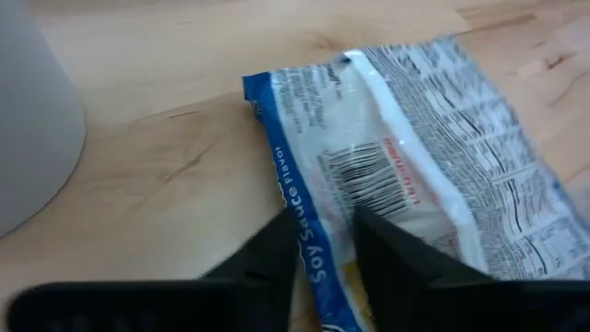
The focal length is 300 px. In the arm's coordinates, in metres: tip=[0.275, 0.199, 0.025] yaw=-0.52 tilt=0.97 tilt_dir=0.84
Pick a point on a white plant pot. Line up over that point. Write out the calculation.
White plant pot: at (41, 107)
Where the gripper would land: (325, 220)
Error right in the image ≈ -0.093 m
Error up in the image ≈ 0.018 m
Image right, in the arm's axes = (cos(yaw), sin(yaw)) = (cos(-0.52), sin(-0.52)) = (0.868, -0.497)
Image up, in the arm's axes = (-sin(yaw), cos(yaw)) = (0.497, 0.868)
Move = error right · image right + error up · image up = -0.093 · (0.868, -0.497) + 0.018 · (0.497, 0.868) = (-0.072, 0.062) m
Target = tip + move = (0.275, 0.199) + (-0.072, 0.062) = (0.203, 0.261) m
Length of the move = √((-0.072)² + 0.062²) = 0.095 m
Already lined up (within 0.02 m)? 0.095 ≥ 0.02, so no
